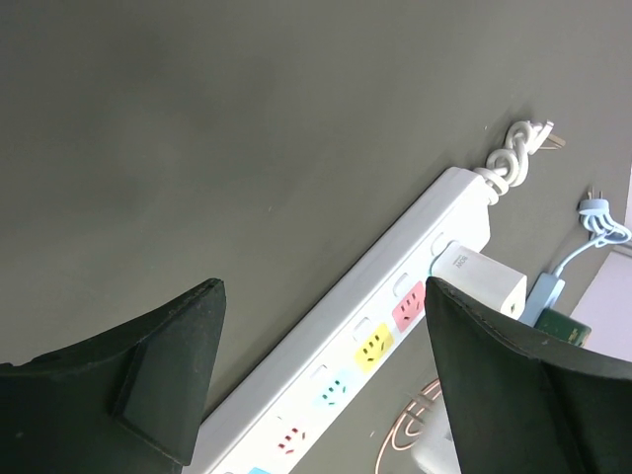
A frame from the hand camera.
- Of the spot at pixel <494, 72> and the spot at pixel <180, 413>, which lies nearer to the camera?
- the spot at pixel <180, 413>
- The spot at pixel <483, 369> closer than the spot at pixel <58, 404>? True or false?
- false
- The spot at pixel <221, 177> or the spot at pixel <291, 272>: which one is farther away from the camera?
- the spot at pixel <291, 272>
